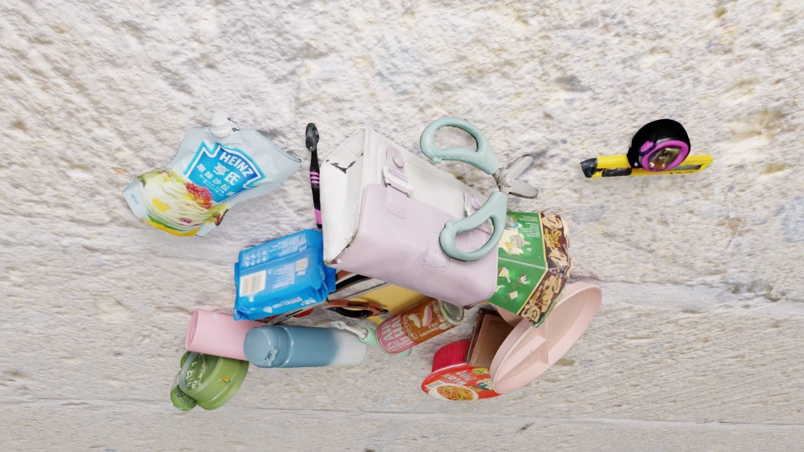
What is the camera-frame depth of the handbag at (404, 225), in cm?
62.5
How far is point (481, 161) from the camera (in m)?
0.593
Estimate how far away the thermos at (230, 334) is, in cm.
92.4
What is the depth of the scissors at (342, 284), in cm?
84.0
